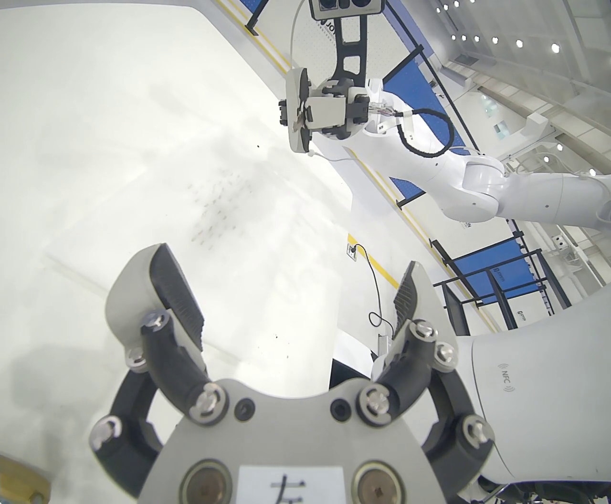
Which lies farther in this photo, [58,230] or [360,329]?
[360,329]

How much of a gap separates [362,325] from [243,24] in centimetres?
315.5

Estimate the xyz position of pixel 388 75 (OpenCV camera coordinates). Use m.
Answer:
(0.984, -1.897, 2.352)

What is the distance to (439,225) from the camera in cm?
378.7

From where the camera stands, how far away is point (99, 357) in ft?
0.55

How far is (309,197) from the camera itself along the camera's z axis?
1.564ft

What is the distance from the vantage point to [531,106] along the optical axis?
13.391 feet

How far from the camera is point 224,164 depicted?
339 millimetres

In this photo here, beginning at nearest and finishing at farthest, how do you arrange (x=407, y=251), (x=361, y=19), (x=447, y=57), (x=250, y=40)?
(x=361, y=19) → (x=250, y=40) → (x=407, y=251) → (x=447, y=57)

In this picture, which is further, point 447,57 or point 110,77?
point 447,57

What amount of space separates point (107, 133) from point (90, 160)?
44 millimetres

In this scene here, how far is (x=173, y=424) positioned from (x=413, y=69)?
125.48 inches

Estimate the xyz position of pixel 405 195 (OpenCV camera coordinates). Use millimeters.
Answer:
(1705, -888, 3552)

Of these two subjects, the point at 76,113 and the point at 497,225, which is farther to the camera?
the point at 497,225

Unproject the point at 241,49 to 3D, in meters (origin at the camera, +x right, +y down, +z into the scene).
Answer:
(-0.507, -1.837, 1.974)

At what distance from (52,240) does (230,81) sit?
16.88 inches

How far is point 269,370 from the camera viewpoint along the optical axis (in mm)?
265

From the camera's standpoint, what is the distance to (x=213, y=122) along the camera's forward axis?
35.7 cm

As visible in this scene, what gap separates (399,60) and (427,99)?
0.51m

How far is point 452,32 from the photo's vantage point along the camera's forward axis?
4884 mm

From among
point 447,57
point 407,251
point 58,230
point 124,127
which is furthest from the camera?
point 447,57

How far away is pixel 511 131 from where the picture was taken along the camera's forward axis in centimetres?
394.5

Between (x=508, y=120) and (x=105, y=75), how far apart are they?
604.6cm
